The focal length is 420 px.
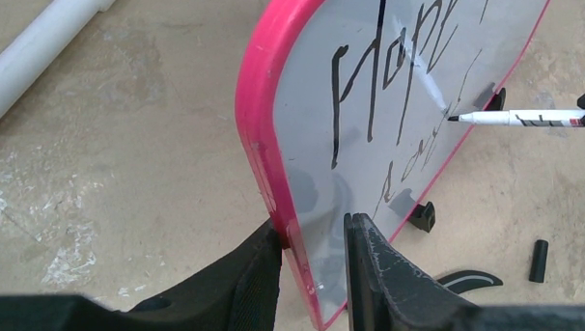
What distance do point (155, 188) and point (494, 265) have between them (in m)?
0.298

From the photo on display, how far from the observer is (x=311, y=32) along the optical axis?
75 millimetres

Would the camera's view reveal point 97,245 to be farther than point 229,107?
No

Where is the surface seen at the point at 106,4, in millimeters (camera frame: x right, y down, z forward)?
(-148, -130, 348)

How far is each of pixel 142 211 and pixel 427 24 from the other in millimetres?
261

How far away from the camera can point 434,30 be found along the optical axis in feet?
0.425

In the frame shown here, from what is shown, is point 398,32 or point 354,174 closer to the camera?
point 398,32

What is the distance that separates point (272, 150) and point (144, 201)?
0.259 m

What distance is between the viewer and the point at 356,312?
0.104m

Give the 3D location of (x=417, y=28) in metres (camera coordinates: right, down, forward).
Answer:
(0.037, -0.040, 0.117)

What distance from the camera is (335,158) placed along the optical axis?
121mm

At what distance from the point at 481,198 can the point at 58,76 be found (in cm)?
37.4

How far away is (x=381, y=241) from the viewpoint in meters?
0.113

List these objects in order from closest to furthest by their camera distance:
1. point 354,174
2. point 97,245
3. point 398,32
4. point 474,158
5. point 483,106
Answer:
point 398,32, point 354,174, point 97,245, point 483,106, point 474,158

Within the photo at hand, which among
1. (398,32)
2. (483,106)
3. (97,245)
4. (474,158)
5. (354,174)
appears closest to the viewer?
(398,32)

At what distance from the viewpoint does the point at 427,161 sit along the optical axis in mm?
266

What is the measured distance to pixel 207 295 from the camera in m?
0.078

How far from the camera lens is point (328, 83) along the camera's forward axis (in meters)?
0.091

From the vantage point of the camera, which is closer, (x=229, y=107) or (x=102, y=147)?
(x=102, y=147)

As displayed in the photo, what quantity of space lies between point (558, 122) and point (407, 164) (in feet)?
0.310

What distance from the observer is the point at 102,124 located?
33.2cm

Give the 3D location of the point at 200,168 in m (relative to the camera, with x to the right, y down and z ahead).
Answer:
(-0.071, 0.002, 0.337)

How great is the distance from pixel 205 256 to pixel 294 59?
0.267 meters
